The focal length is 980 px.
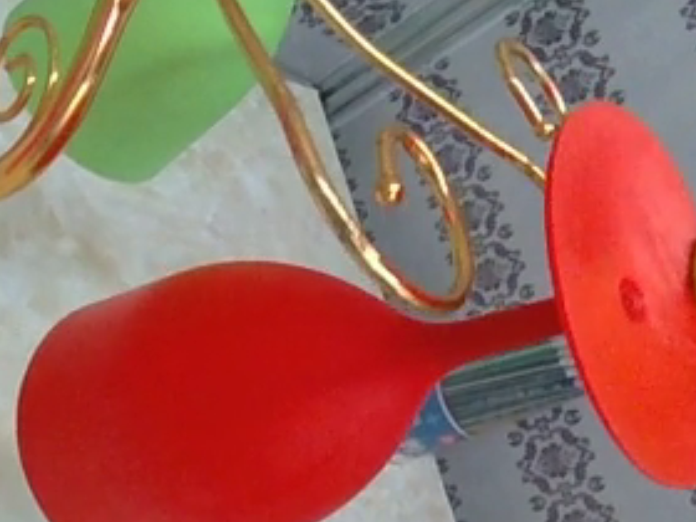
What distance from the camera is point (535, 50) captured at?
0.915m

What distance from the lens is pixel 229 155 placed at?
31.16 inches

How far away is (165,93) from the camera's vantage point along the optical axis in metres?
0.350

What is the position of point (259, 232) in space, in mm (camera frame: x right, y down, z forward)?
(-70, -21, 775)

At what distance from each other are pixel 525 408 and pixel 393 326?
1.711 ft

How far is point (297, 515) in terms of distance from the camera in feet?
0.766

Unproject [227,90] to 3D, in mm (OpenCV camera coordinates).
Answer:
(-45, -62, 366)

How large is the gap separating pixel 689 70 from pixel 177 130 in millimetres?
582

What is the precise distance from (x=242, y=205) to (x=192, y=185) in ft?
0.180

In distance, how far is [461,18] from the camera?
3.099ft

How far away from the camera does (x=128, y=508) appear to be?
24.5 cm

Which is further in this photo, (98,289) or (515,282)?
(515,282)

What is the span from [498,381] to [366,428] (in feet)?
1.661

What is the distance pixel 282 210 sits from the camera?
818 mm

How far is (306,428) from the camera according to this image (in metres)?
0.221

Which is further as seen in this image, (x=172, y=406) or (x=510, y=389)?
(x=510, y=389)

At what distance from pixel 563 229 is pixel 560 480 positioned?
719 millimetres

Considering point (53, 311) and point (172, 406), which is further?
point (53, 311)

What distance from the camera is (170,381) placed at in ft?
0.758

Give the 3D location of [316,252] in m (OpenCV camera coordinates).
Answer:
(-0.027, -0.006, 0.834)

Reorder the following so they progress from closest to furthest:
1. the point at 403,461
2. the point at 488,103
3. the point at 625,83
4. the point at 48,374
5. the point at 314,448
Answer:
1. the point at 314,448
2. the point at 48,374
3. the point at 403,461
4. the point at 625,83
5. the point at 488,103

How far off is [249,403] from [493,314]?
58 millimetres

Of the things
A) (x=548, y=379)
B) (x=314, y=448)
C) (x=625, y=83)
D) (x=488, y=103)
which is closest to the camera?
(x=314, y=448)
